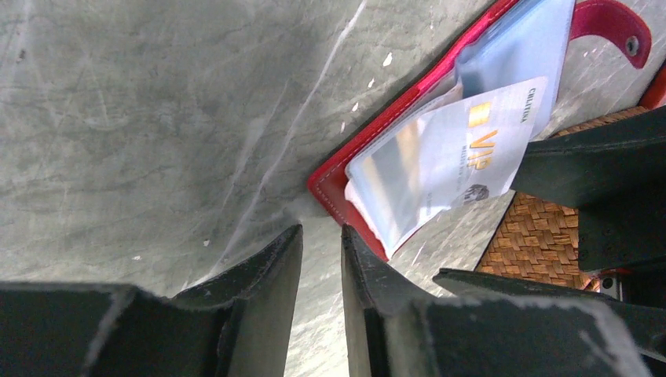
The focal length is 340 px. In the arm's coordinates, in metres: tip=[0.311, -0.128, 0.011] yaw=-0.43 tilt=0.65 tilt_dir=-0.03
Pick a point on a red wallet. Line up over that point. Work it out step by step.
Red wallet: pixel (604, 19)
Where the gripper would land: (310, 222)
Offset right in the picture ≈ 0.155 m
Offset up in the picture ≈ 0.072 m
Picture right, in the arm's axes = (cos(yaw), sin(yaw)) = (cos(-0.43), sin(-0.43)) = (0.909, -0.417)
Picture up, in the arm's axes = (-sin(yaw), cos(yaw)) = (0.417, 0.909)
Move = offset right × picture right + offset up × picture up = 0.155 × (0.909, -0.417) + 0.072 × (0.417, 0.909) = (0.171, 0.001) m
Goal = tip + move = (0.311, -0.128) + (0.171, 0.001) = (0.482, -0.127) m
Length of the move = √(0.171² + 0.001²) = 0.171 m
Lined up before moving (within 0.02 m)? 0.171 ≥ 0.02, so no
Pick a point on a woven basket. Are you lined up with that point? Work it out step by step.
Woven basket: pixel (530, 253)
Where the gripper would land: (310, 222)
Offset right in the picture ≈ 0.194 m
Offset up in the picture ≈ -0.110 m
Picture right, in the arm's axes = (cos(yaw), sin(yaw)) = (cos(-0.43), sin(-0.43)) = (0.909, -0.417)
Picture up, in the arm's axes = (-sin(yaw), cos(yaw)) = (0.417, 0.909)
Move = offset right × picture right + offset up × picture up = 0.194 × (0.909, -0.417) + (-0.110) × (0.417, 0.909) = (0.130, -0.181) m
Goal = tip + move = (0.311, -0.128) + (0.130, -0.181) = (0.441, -0.309) m
Length of the move = √(0.130² + (-0.181)²) = 0.223 m
Lined up (within 0.02 m)? 0.223 ≥ 0.02, so no
